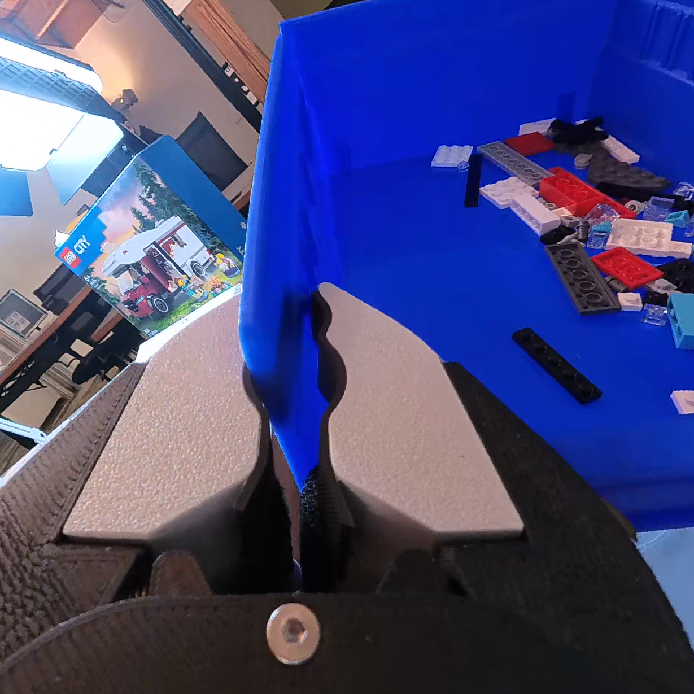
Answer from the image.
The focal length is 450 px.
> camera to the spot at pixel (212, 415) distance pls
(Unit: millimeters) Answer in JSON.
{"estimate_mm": 81}
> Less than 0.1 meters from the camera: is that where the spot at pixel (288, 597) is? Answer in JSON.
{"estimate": true}
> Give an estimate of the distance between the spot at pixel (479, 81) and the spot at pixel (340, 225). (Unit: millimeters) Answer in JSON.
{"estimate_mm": 134}
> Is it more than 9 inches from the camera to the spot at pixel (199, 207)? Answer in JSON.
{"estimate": true}
